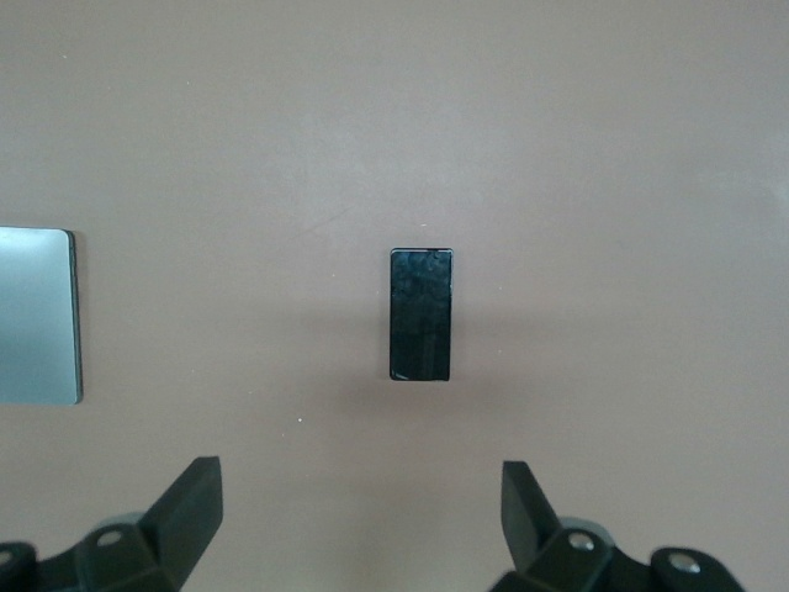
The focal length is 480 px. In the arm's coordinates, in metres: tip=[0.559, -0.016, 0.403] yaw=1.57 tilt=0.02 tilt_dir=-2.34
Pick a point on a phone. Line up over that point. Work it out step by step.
Phone: pixel (421, 301)
Spot straight below the gripper: (389, 313)
Offset right in the image ≈ 0.037 m
Offset up in the image ≈ 0.013 m
Image right, in the arm's axes = (cos(yaw), sin(yaw)) = (cos(1.57), sin(1.57)) = (0.001, 1.000)
Image up, in the arm's axes = (-sin(yaw), cos(yaw)) = (-1.000, 0.001)
Move = offset right × image right + offset up × image up = 0.037 × (0.001, 1.000) + 0.013 × (-1.000, 0.001) = (-0.013, 0.037) m
New position = tip + move = (0.559, -0.016) + (-0.013, 0.037) = (0.546, 0.021) m
Length of the move = √((-0.013)² + 0.037²) = 0.039 m
Lined up before moving (within 0.02 m)? 0.039 ≥ 0.02, so no
